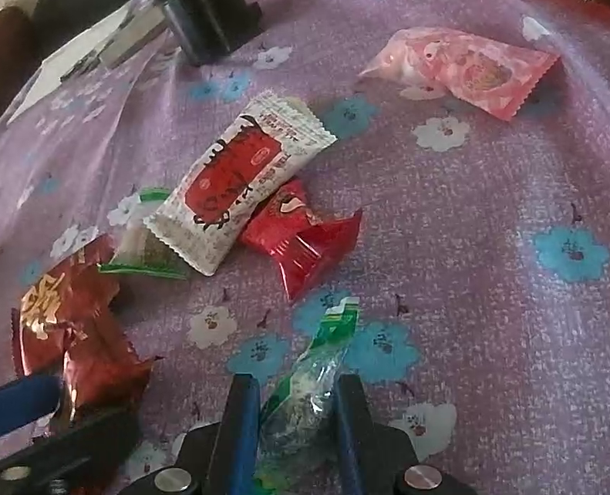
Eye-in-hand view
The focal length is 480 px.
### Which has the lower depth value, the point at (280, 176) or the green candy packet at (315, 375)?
the green candy packet at (315, 375)

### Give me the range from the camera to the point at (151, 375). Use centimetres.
~16.8 cm

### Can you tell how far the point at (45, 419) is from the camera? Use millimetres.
~177 mm

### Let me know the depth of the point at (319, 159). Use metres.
~0.199 m

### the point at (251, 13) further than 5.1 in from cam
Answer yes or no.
yes

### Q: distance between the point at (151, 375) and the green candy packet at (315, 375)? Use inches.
~3.1 in

